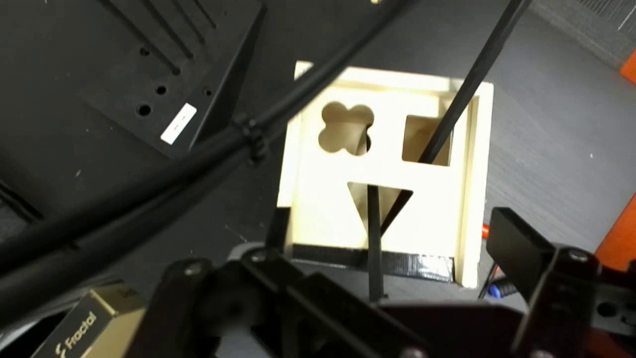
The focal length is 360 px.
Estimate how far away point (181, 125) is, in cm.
34.8
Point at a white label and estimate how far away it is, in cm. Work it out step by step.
Location: (173, 131)
Endpoints: (165, 141), (192, 105)
Apparent size = sqrt((192 - 165)^2 + (141 - 105)^2) = 45 px
Real size: about 4.3 cm
Depth = focal length * real size / apparent size = 360 * 4.3 / 45 = 34.4 cm
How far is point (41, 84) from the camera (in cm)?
39.7
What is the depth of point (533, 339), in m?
0.073
